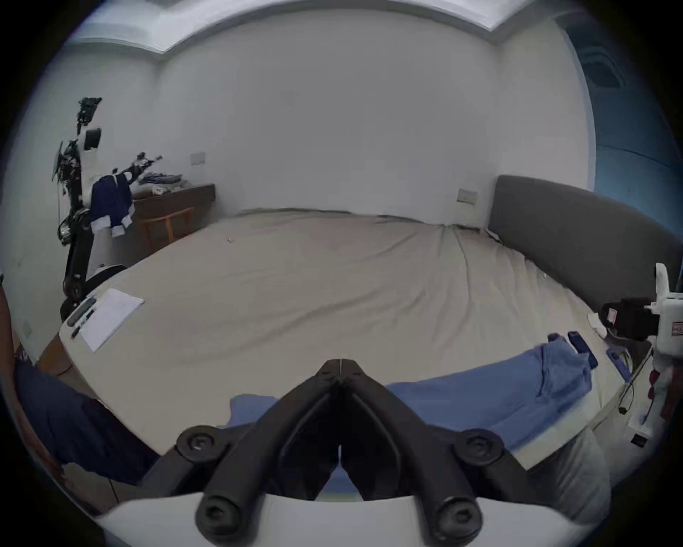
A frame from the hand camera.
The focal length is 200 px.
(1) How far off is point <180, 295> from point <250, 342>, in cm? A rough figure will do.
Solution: approx 29cm
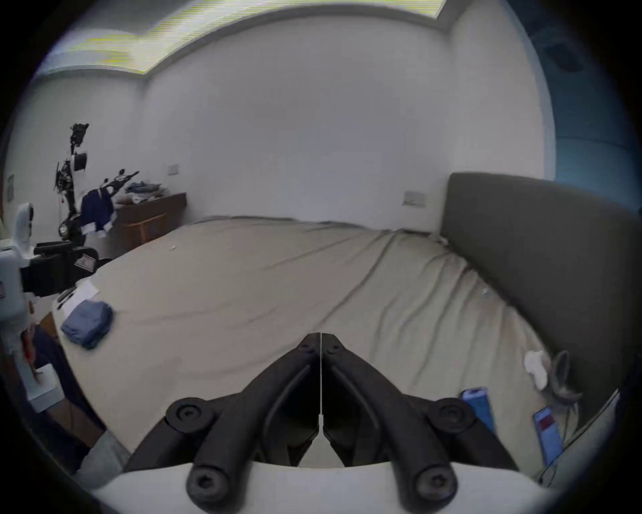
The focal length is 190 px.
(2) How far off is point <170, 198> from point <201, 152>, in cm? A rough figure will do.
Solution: approx 50cm
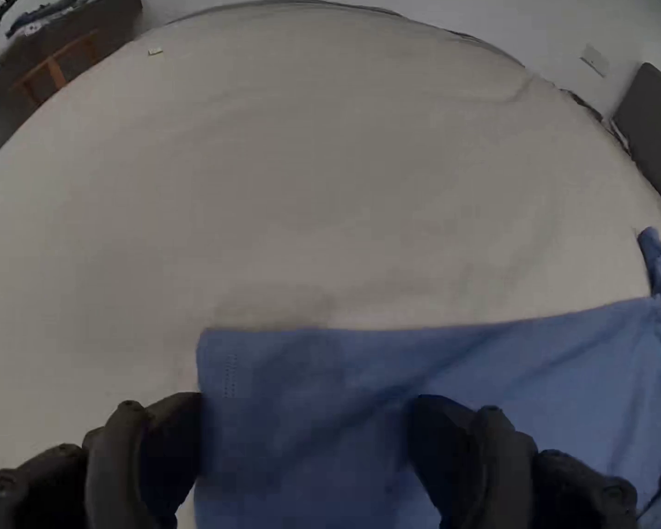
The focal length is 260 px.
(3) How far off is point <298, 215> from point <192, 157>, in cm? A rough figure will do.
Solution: approx 9cm
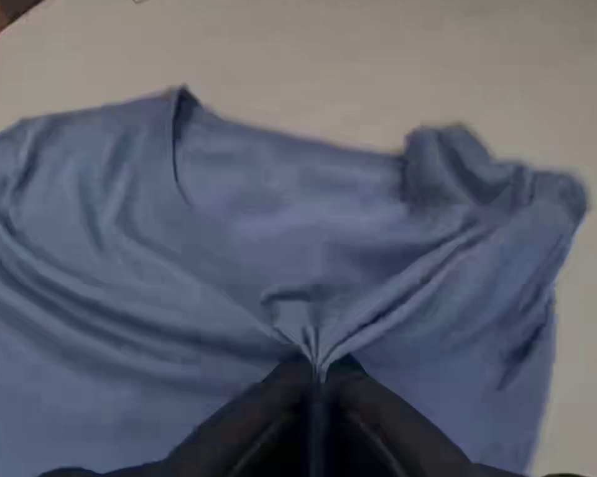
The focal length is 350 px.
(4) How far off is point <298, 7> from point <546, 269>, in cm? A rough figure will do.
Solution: approx 35cm
